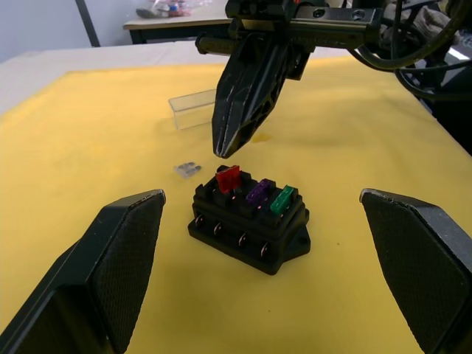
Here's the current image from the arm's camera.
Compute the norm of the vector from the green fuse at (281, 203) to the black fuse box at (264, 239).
Roughly 0.023 m.
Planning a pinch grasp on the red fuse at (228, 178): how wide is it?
It measures about 0.014 m.
